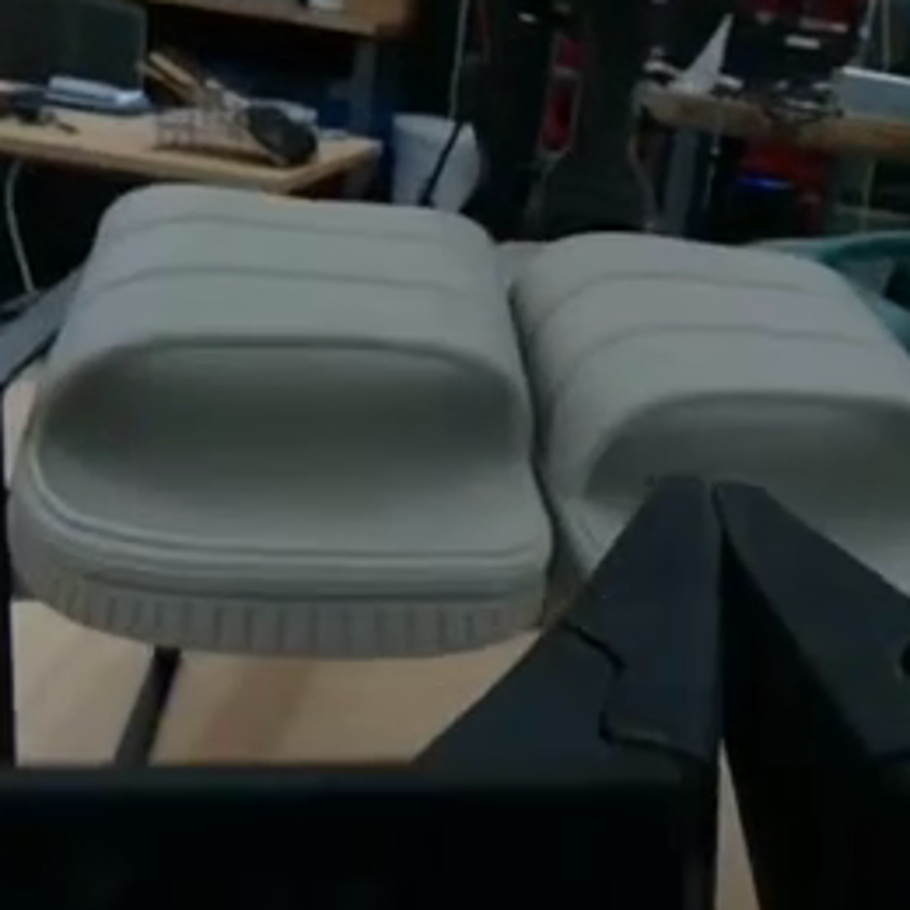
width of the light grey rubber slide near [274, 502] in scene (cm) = 9.5
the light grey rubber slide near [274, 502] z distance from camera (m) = 0.208
